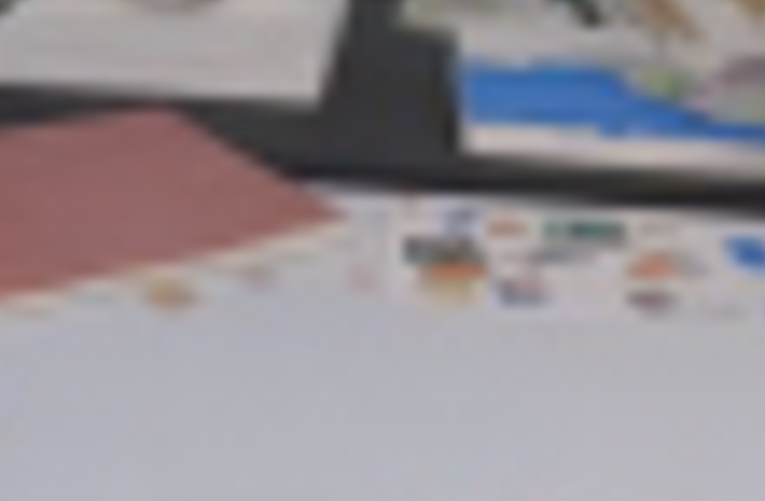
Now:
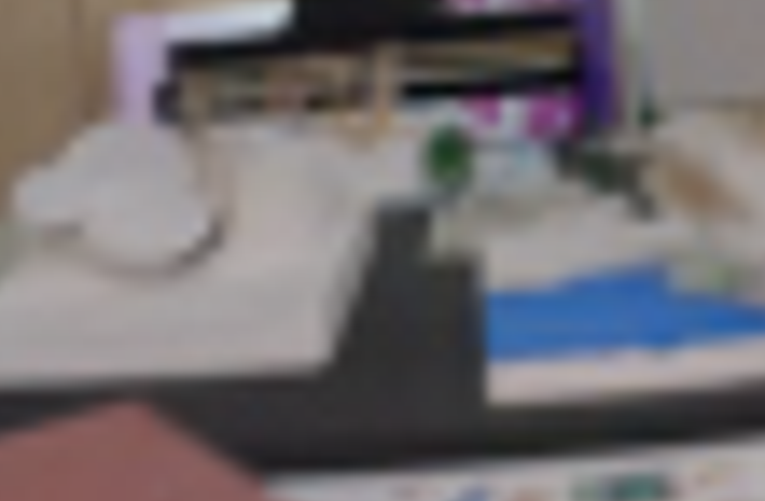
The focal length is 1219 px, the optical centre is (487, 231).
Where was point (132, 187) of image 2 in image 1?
out of view
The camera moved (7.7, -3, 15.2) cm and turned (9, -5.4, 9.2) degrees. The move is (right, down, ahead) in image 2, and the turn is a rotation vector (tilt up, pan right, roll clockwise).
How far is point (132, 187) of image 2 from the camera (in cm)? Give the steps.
Same point in image 1: out of view, so can't triangulate
Depth by eye ≈ 108.6 cm
